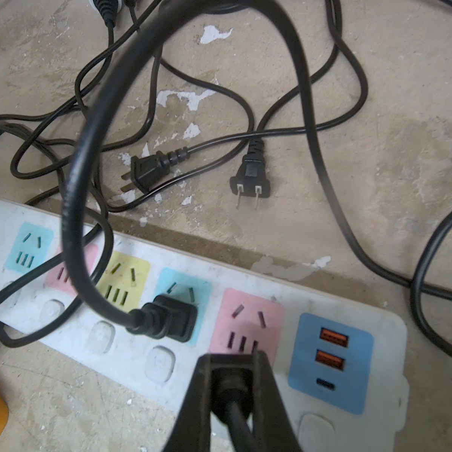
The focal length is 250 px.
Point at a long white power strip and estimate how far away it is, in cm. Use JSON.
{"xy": [333, 342], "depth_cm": 12.5}
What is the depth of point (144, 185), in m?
0.197
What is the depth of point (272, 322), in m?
0.133
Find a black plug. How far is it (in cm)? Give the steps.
Position in the image: (250, 184)
Endpoints: (232, 176), (265, 171)
Span in pixels = sqrt((265 - 232)**2 + (176 - 171)**2) = 33 px
True span ~ 2.3 cm
Depth = focal length * true span / span in pixels = 250 * 2.3 / 33 = 17.4 cm
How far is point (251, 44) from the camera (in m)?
0.225
